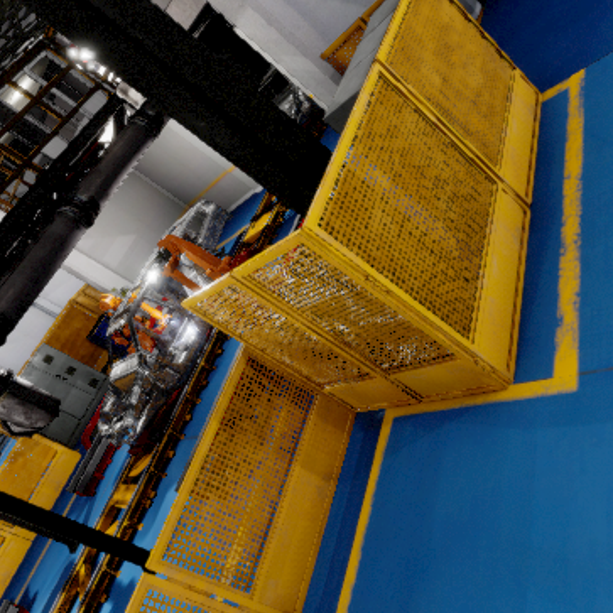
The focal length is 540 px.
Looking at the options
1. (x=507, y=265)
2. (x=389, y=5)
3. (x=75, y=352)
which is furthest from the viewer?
(x=75, y=352)

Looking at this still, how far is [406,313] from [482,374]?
94cm

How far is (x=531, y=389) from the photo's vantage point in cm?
428

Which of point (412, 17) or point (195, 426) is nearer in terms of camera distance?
point (412, 17)

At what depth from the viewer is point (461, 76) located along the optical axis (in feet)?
17.5

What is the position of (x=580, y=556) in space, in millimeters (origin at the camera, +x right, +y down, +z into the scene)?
(1671, 1491, 3396)

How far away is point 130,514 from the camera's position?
30.5ft

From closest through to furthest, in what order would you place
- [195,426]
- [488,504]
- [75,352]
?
[488,504] < [195,426] < [75,352]

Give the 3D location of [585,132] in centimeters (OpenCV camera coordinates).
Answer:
(293, -183, 530)

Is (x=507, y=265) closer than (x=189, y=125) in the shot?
No

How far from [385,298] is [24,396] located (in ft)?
16.8

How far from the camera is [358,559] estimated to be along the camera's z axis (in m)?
4.90

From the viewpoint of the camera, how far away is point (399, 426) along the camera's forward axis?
5347mm

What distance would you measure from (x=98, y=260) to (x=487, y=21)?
12041mm

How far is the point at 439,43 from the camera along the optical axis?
5267 mm

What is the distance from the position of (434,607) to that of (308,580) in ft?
5.00

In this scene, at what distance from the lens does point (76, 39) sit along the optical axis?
3.62 m

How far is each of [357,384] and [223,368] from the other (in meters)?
5.03

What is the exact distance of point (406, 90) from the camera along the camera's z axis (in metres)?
4.65

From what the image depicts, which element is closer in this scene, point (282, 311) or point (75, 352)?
point (282, 311)

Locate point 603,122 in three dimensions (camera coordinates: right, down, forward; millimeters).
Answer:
(3046, -1886, 5142)

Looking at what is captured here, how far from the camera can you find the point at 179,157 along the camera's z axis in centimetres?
1580

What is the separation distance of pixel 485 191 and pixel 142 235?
1354 cm
